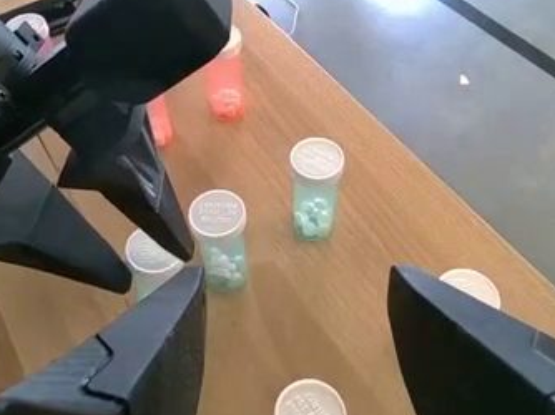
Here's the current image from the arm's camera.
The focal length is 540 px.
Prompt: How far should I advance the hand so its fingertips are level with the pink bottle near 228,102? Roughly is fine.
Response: 0.26 metres

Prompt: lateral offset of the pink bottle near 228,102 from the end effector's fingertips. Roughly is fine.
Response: Left: 0.03 metres

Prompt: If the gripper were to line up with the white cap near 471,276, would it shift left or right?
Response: Right

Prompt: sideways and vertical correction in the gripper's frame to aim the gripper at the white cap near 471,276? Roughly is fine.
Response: Right: 0.08 metres, down: 0.06 metres

